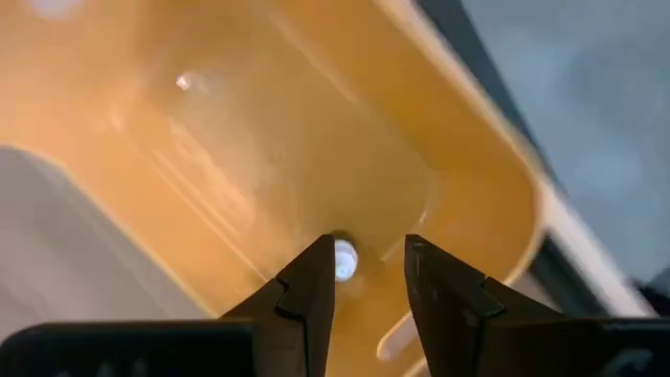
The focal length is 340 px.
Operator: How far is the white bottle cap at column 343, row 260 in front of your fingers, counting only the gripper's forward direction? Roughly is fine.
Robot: 0.07 m along the approach axis.
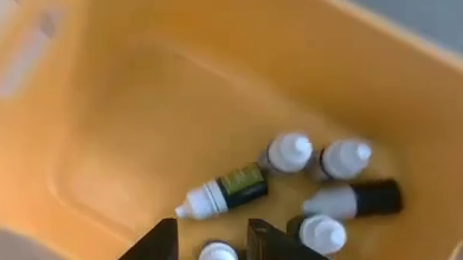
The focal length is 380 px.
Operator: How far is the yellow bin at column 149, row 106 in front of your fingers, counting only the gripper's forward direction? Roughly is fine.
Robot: 0.12 m along the approach axis.
